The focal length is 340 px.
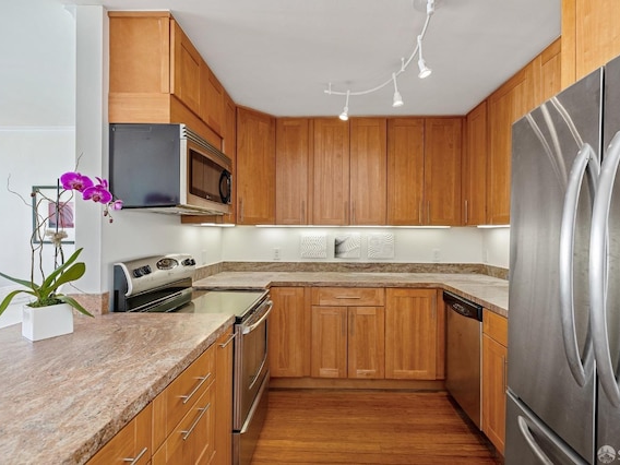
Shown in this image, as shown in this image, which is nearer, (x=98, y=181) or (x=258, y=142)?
(x=98, y=181)

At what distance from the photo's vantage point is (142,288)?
68.9 inches

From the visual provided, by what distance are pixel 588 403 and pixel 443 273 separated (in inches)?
99.9

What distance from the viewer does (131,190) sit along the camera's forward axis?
1700 millimetres

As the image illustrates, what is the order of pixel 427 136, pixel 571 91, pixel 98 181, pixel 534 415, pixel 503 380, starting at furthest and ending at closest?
1. pixel 427 136
2. pixel 503 380
3. pixel 98 181
4. pixel 534 415
5. pixel 571 91

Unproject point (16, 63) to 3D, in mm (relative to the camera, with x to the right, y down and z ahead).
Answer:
(-1930, -1114, 2295)

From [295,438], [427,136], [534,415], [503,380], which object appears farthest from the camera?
[427,136]

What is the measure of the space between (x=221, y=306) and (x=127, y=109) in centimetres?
113

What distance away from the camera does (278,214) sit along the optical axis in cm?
317

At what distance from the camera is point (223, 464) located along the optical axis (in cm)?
157

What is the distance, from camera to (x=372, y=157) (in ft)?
10.2

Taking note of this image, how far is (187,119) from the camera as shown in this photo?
1940 mm

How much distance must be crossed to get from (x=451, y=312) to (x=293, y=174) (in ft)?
5.95

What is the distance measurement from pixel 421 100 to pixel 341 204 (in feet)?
3.63

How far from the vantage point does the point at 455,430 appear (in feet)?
7.29

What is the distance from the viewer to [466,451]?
2006 mm

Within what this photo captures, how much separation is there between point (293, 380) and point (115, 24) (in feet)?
8.81

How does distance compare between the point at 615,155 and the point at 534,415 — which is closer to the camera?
the point at 615,155

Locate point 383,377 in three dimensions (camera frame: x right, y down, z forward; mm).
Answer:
(613, 1197, 2769)

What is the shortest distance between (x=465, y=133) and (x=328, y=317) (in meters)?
2.06

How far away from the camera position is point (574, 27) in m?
1.08

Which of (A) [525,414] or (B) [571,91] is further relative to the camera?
(A) [525,414]

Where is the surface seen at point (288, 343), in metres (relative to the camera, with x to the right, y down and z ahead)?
(-0.18, 0.93, 2.83)
